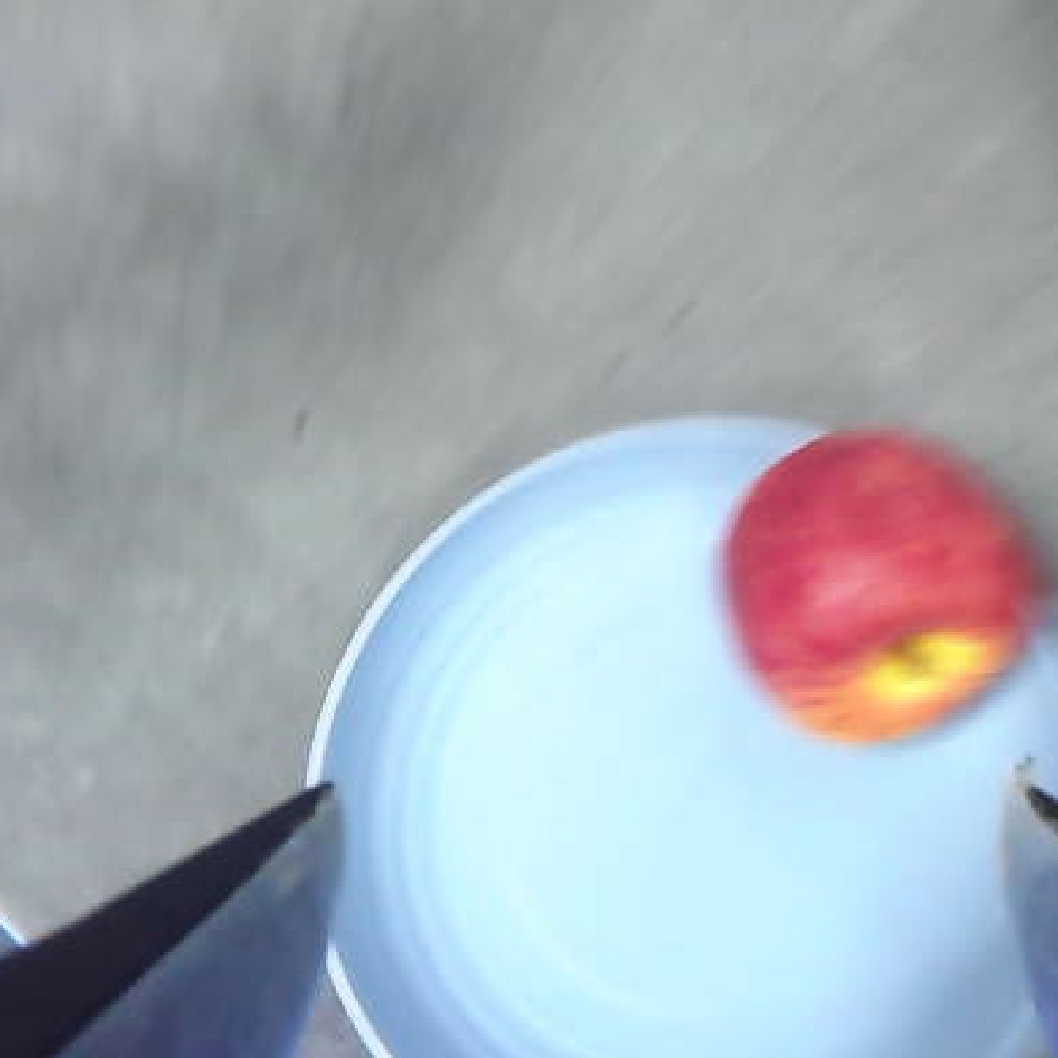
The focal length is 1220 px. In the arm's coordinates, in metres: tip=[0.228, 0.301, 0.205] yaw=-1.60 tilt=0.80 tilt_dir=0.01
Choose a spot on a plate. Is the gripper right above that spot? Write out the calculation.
Plate: pixel (581, 855)
Going straight down, the gripper lands at: (708, 996)
Error right in the picture ≈ -0.033 m
Error up in the picture ≈ 0.035 m
Picture right, in the arm's axes = (cos(yaw), sin(yaw)) = (cos(-1.60), sin(-1.60)) = (-0.029, -1.000)
Picture up, in the arm's axes = (-sin(yaw), cos(yaw)) = (1.000, -0.029)
Move = error right × picture right + error up × picture up = -0.033 × (-0.029, -1.000) + 0.035 × (1.000, -0.029) = (0.036, 0.032) m
Target = tip + move = (0.228, 0.301) + (0.036, 0.032) = (0.264, 0.333) m
Distance to move = √(0.036² + 0.032²) = 0.048 m
Lined up (within 0.02 m)? 0.048 ≥ 0.02, so no
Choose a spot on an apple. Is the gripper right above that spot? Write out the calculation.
Apple: pixel (880, 584)
Going straight down, the gripper lands at: (708, 996)
Error right in the picture ≈ 0.038 m
Error up in the picture ≈ 0.075 m
Picture right, in the arm's axes = (cos(yaw), sin(yaw)) = (cos(-1.60), sin(-1.60)) = (-0.029, -1.000)
Picture up, in the arm's axes = (-sin(yaw), cos(yaw)) = (1.000, -0.029)
Move = error right × picture right + error up × picture up = 0.038 × (-0.029, -1.000) + 0.075 × (1.000, -0.029) = (0.074, -0.040) m
Target = tip + move = (0.228, 0.301) + (0.074, -0.040) = (0.302, 0.261) m
Distance to move = √(0.074² + (-0.040)²) = 0.084 m
Lined up (within 0.02 m)? 0.084 ≥ 0.02, so no
